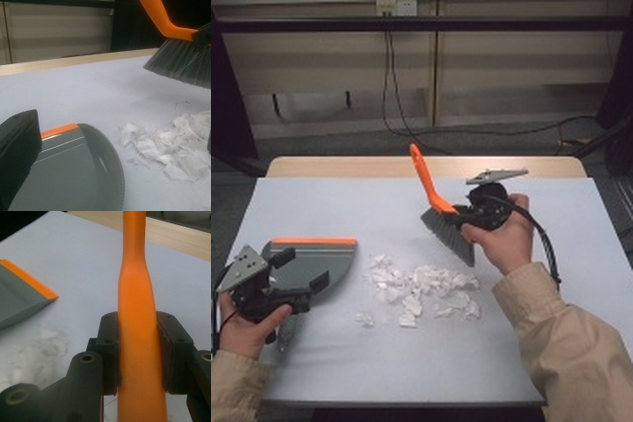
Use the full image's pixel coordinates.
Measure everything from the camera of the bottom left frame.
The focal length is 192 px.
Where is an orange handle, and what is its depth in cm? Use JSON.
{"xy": [136, 338], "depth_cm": 8.8}
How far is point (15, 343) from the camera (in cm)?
25.4
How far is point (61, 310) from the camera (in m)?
0.276
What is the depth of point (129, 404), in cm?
7.4
